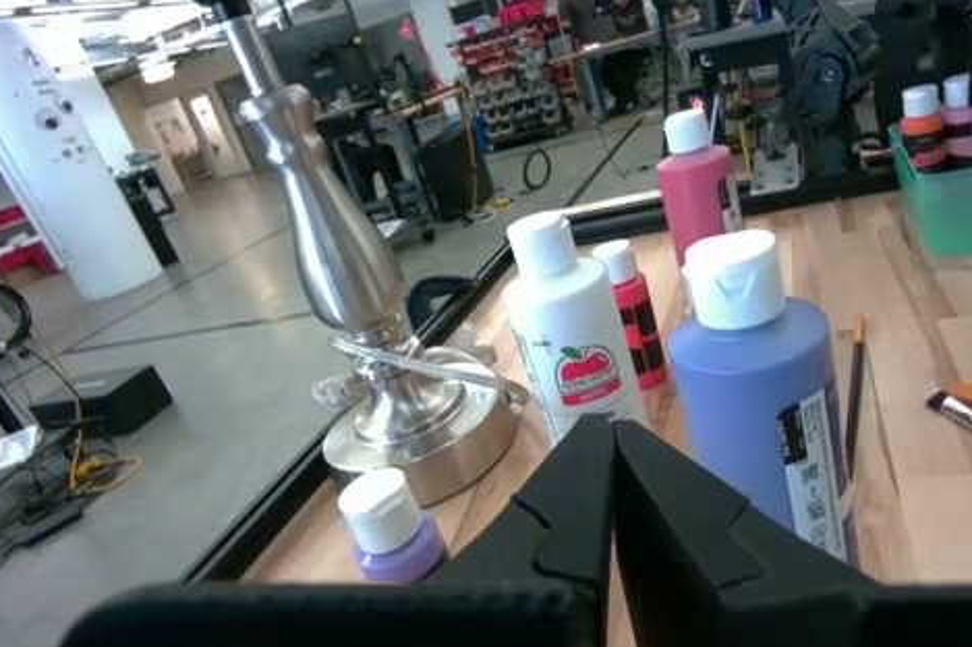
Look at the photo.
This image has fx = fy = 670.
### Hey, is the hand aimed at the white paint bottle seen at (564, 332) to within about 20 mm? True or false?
False

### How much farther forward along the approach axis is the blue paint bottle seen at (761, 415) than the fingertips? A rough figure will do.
92 mm

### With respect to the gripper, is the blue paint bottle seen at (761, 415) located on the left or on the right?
Right

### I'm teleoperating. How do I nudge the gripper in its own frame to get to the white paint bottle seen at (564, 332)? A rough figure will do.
4 mm left, 50 mm down, 188 mm forward

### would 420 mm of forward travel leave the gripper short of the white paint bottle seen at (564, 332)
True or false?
False

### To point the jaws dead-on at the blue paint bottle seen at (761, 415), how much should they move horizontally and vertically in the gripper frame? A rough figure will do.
56 mm right, 42 mm down

